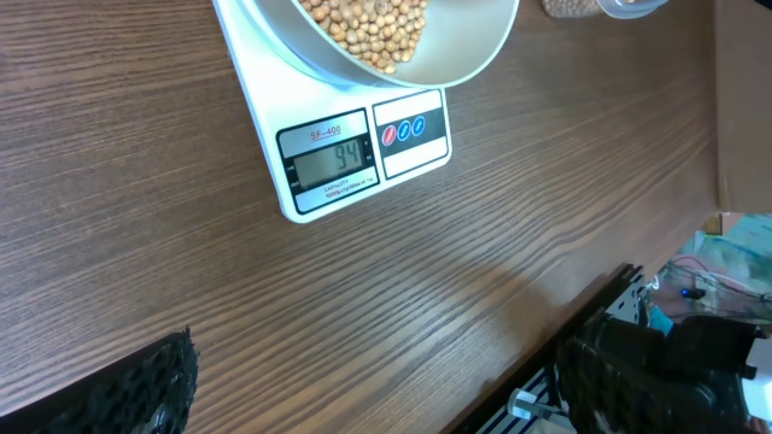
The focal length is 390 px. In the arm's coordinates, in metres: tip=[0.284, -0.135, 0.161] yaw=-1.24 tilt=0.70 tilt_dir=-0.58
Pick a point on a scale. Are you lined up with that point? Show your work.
Scale: pixel (355, 138)
Spot straight below the gripper: (228, 258)
Error right in the image ≈ 0.079 m
Error up in the image ≈ 0.079 m
Image right, in the arm's axes = (cos(yaw), sin(yaw)) = (cos(-1.24), sin(-1.24)) = (0.325, -0.946)
Image up, in the arm's axes = (-sin(yaw), cos(yaw)) = (0.946, 0.325)
Move = error right × image right + error up × image up = 0.079 × (0.325, -0.946) + 0.079 × (0.946, 0.325) = (0.100, -0.049) m
New position = tip + move = (0.284, -0.135) + (0.100, -0.049) = (0.384, -0.184) m
Distance to move = √(0.100² + (-0.049)²) = 0.111 m
Lined up (within 0.02 m)? 0.111 ≥ 0.02, so no
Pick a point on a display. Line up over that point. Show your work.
Display: pixel (322, 164)
Spot straight below the gripper: (228, 258)
Error right in the image ≈ 0.056 m
Error up in the image ≈ 0.060 m
Image right, in the arm's axes = (cos(yaw), sin(yaw)) = (cos(-1.24), sin(-1.24)) = (0.325, -0.946)
Image up, in the arm's axes = (-sin(yaw), cos(yaw)) = (0.946, 0.325)
Move = error right × image right + error up × image up = 0.056 × (0.325, -0.946) + 0.060 × (0.946, 0.325) = (0.075, -0.033) m
New position = tip + move = (0.284, -0.135) + (0.075, -0.033) = (0.359, -0.168) m
Distance to move = √(0.075² + (-0.033)²) = 0.082 m
Lined up to begin with (within 0.02 m)? 0.082 ≥ 0.02, so no
